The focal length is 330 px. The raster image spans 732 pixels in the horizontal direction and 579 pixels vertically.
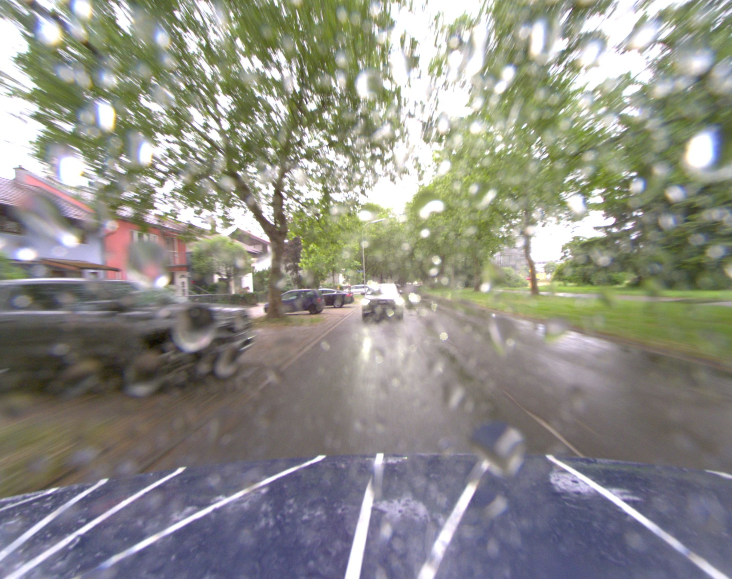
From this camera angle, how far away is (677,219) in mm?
27503

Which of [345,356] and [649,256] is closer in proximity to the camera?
[345,356]

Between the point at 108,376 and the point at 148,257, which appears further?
the point at 148,257

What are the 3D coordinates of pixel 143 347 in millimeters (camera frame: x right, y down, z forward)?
(-3310, 867, 5109)

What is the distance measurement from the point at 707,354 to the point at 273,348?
952 centimetres

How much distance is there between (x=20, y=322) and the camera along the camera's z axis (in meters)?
5.17

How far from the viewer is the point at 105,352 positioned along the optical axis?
5080 mm

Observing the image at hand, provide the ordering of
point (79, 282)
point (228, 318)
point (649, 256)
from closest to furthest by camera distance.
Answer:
point (228, 318) < point (79, 282) < point (649, 256)

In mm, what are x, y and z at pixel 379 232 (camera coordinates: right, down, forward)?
(2173, -8671, 50238)

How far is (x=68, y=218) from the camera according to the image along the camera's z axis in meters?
18.6

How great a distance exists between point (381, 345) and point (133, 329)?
5581 millimetres

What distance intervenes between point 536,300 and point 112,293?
1989cm

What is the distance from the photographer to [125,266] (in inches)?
909

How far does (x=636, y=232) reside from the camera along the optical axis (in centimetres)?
2892

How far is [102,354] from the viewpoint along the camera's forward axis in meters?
5.08

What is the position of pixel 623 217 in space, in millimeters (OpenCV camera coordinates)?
(23561, -6581, 29101)

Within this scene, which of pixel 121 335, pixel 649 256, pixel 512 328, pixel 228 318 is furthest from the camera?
pixel 649 256

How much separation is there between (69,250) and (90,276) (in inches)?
77.7

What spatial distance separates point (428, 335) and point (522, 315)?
5.78 m

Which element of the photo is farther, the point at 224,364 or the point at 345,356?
the point at 345,356

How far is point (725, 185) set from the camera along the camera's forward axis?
9.43 m

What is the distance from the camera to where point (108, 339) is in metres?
5.09

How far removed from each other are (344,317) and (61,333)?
12.3 meters
